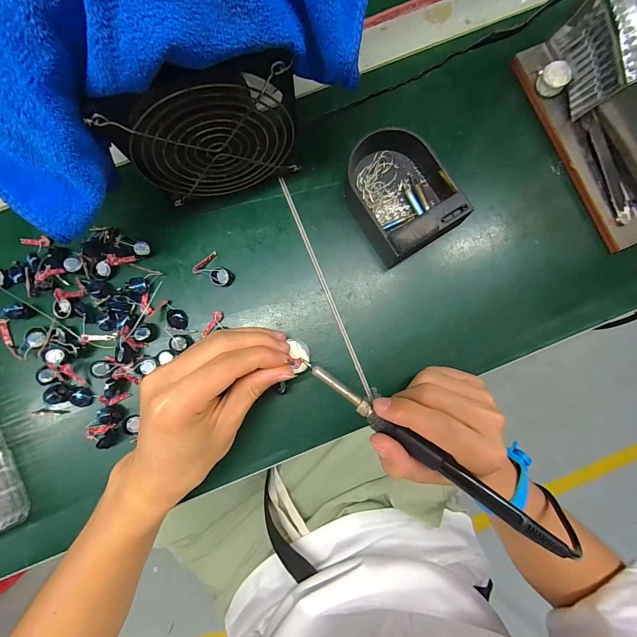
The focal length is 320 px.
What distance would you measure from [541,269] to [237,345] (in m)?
0.27

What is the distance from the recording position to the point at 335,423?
272mm

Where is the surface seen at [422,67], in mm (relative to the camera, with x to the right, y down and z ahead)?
(97, -232, 298)

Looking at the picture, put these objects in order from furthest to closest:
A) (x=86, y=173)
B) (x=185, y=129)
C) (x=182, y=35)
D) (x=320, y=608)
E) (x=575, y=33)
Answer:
(x=320, y=608)
(x=575, y=33)
(x=185, y=129)
(x=86, y=173)
(x=182, y=35)

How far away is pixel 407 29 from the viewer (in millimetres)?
306

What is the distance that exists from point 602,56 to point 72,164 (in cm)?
37.9

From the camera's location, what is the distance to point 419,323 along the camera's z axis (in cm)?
28.8

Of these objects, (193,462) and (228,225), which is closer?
(193,462)

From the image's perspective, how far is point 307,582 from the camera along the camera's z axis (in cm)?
37.9

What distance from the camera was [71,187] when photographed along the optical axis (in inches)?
7.60

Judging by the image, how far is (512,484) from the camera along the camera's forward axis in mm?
282

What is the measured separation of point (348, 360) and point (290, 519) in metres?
0.28

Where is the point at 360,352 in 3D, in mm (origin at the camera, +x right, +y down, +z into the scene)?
(36, 30, 280)

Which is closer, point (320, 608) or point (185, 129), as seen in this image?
point (185, 129)

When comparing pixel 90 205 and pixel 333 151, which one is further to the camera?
pixel 333 151

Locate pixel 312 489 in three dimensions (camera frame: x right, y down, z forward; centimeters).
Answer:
(-0.9, 23.6, 44.5)

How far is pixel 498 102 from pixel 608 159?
0.348 ft

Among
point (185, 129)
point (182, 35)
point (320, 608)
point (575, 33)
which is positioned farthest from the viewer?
point (320, 608)

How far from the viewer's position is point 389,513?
422 millimetres

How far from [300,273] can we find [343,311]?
0.169 ft

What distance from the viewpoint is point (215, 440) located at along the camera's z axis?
218 millimetres

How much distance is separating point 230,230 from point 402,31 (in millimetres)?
251

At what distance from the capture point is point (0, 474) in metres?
0.26
